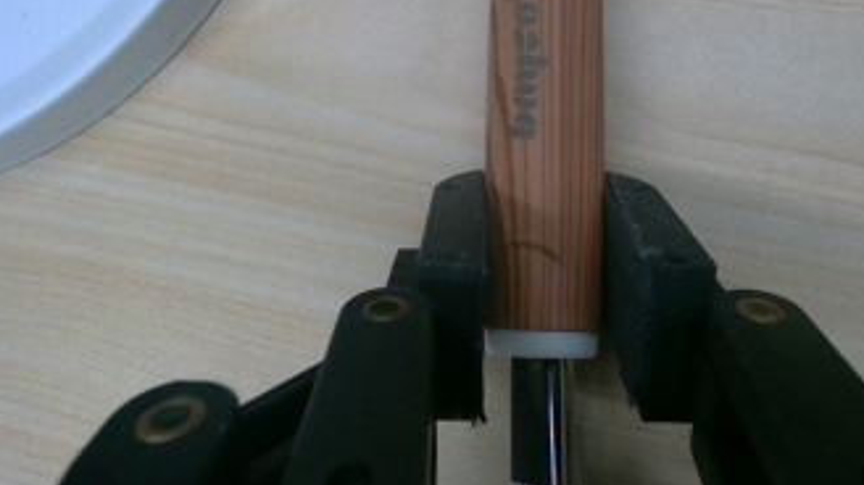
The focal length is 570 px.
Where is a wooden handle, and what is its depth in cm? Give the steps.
Pixel: (543, 162)
Endpoints: (488, 98), (601, 98)
Apparent span = 601 - 488 = 113 px
Real span ≈ 1.7 cm
Depth = focal length × real span / apparent span = 570 × 1.7 / 113 = 8.6 cm
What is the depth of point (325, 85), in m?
0.13
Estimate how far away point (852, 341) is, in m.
0.10
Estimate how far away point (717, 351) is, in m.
0.06
